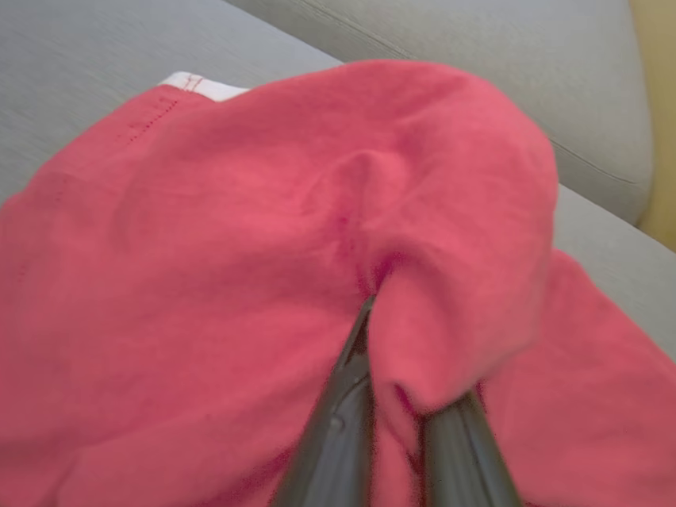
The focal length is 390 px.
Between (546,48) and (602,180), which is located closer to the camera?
(602,180)

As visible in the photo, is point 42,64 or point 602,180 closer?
point 42,64

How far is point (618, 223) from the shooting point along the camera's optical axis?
11.76 inches

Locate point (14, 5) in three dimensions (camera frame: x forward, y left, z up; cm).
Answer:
(24.7, 18.6, 14.3)

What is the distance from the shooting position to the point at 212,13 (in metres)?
0.31

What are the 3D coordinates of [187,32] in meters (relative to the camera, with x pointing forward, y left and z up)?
(0.278, 0.098, 0.146)

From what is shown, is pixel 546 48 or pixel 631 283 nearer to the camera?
pixel 631 283

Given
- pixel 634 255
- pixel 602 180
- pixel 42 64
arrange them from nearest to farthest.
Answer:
pixel 42 64
pixel 634 255
pixel 602 180

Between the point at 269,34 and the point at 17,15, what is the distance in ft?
0.50

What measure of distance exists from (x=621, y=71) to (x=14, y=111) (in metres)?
0.68

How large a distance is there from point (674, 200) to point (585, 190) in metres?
0.14

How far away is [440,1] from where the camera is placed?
0.46 m

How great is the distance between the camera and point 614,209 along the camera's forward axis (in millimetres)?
403

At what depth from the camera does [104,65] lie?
0.23m

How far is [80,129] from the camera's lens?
0.20 m

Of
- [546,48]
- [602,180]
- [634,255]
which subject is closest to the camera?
[634,255]

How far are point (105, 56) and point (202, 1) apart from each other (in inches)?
4.77

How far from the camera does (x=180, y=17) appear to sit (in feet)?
0.96

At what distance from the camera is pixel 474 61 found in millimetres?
415

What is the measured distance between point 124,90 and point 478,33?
15.38 inches

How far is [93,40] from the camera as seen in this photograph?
24.4 centimetres

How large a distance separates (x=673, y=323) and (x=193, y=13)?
0.40 meters

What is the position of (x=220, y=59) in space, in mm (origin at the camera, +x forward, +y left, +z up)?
(267, 74, 124)
